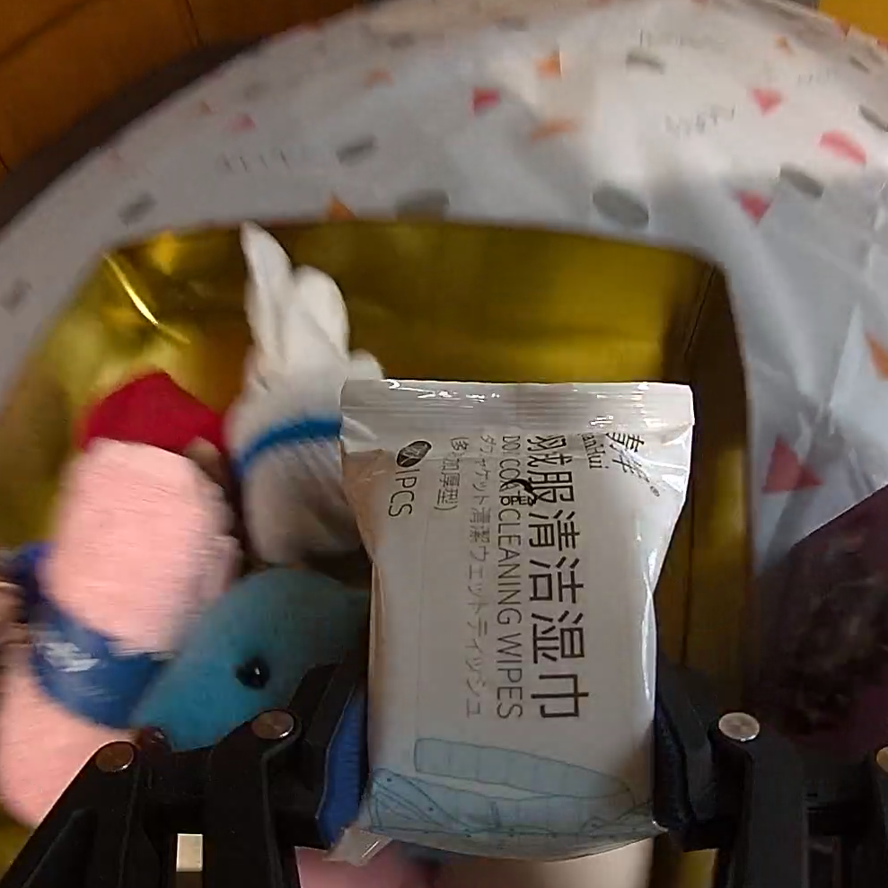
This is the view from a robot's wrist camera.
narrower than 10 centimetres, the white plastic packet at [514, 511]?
Yes.
